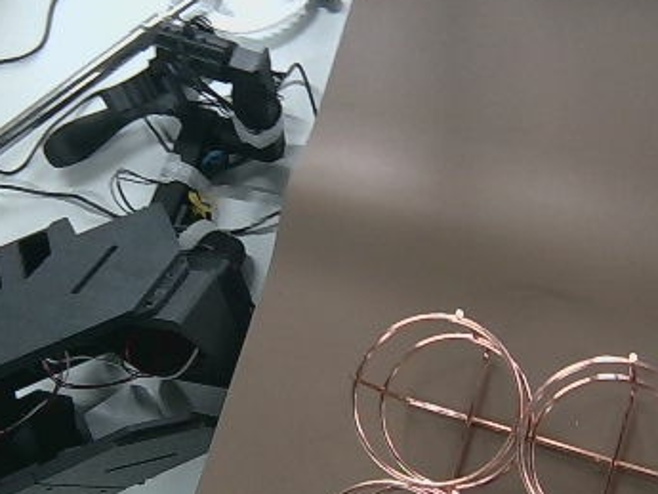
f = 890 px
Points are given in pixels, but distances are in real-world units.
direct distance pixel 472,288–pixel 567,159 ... 91 millimeters
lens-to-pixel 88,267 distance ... 551 millimeters
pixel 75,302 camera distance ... 540 millimeters
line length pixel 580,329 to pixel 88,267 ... 297 millimeters
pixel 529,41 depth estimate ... 533 millimeters
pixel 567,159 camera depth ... 512 millimeters
